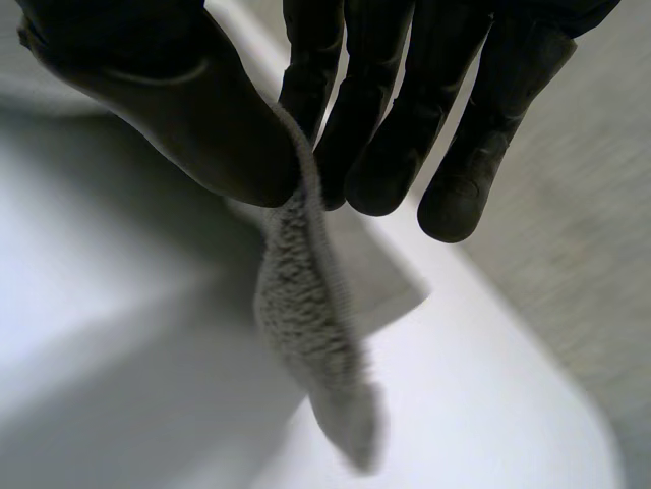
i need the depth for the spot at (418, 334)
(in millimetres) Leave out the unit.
452
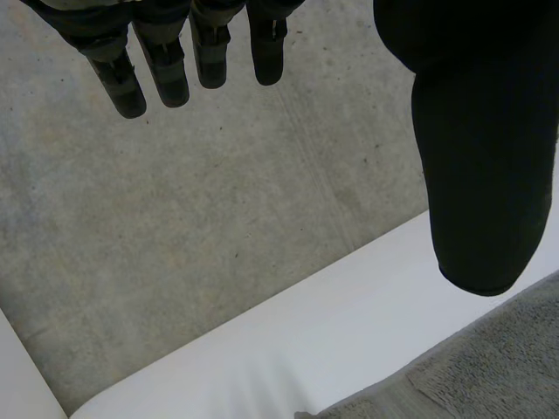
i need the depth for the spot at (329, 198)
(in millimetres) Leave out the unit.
667
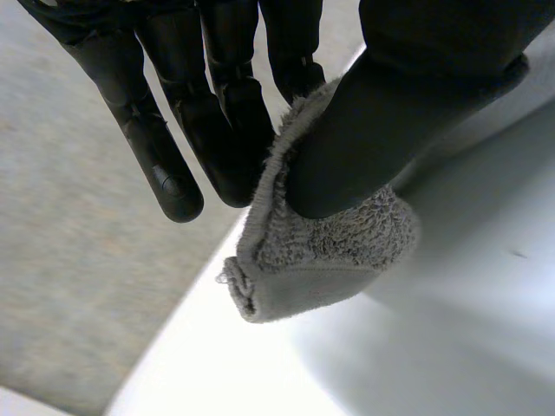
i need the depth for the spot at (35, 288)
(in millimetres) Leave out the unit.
534
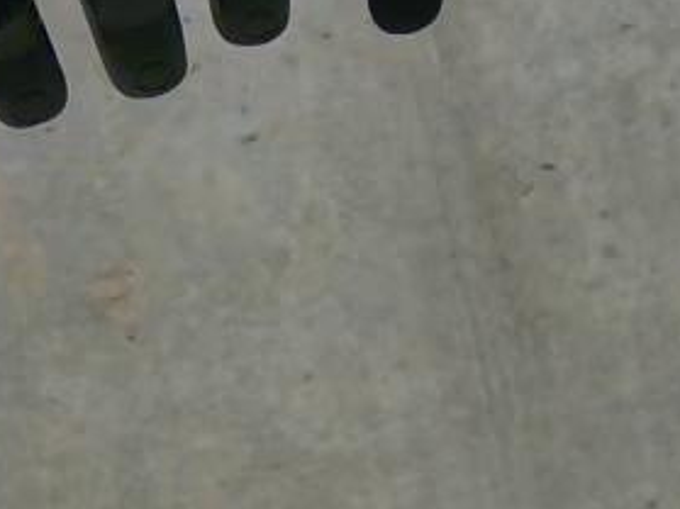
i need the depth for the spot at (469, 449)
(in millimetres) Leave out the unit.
696
